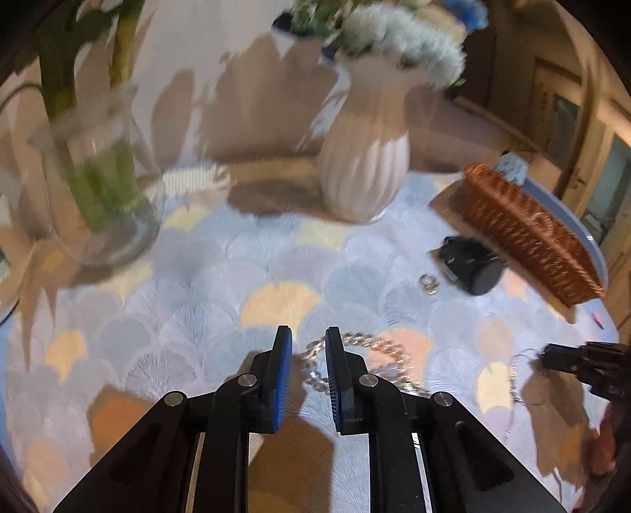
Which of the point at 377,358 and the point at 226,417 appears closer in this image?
the point at 226,417

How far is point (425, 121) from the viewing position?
0.355 m

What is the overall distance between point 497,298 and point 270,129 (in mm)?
342

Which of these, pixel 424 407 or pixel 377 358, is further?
pixel 377 358

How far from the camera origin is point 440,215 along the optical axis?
29.0 cm

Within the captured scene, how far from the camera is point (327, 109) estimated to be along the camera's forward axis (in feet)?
0.957

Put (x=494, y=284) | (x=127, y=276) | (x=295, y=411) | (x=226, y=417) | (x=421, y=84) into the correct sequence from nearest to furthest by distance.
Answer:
1. (x=226, y=417)
2. (x=295, y=411)
3. (x=421, y=84)
4. (x=127, y=276)
5. (x=494, y=284)

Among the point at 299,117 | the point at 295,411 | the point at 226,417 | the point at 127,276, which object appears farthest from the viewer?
the point at 299,117

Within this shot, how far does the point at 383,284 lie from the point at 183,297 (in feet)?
0.532

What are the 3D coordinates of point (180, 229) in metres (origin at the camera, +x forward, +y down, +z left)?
(0.220, -0.040, 0.132)

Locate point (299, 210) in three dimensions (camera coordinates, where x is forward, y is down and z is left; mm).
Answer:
(257, -64, 13)

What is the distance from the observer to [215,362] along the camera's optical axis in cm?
13.8

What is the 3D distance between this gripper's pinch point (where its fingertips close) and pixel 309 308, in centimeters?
4.5

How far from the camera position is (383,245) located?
234 millimetres

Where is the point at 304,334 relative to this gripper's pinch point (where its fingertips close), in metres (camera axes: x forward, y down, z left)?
(0.030, 0.009, 0.004)

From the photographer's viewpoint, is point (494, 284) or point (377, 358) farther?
point (494, 284)

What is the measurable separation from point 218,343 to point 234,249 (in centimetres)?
9.1

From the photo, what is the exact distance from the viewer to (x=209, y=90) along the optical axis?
21.5 cm

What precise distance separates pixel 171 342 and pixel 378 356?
142 millimetres

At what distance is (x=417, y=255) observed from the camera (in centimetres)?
22.9

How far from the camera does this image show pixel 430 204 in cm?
30.7

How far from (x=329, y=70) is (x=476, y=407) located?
1.310ft

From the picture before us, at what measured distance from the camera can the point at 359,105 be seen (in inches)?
6.90

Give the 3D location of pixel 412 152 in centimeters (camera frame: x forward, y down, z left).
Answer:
(39.6, -22.1, -19.3)

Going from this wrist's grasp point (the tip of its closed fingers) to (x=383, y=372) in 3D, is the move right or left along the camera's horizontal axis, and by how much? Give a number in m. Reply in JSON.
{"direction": "right", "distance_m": 0.048}

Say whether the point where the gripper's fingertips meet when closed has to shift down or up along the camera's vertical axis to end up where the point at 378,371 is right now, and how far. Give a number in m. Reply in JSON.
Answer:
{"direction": "down", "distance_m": 0.032}

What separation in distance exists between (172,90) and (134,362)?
0.285m
